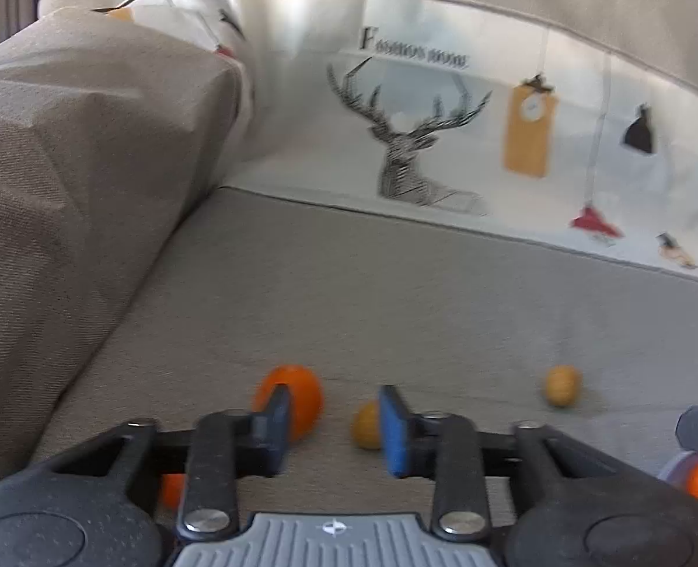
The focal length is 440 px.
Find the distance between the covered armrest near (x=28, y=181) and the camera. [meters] About 0.146 metres.
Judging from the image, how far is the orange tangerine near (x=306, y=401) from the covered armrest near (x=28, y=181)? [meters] About 0.170 metres.
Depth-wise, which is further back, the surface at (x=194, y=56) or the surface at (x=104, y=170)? The surface at (x=194, y=56).
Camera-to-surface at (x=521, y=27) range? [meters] About 0.429 metres.
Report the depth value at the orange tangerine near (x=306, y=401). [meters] About 0.214 metres.
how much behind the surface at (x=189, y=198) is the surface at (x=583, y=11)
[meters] About 0.068 metres.
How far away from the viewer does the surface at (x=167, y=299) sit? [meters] About 0.271 metres.
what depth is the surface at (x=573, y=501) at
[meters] About 0.061 metres.
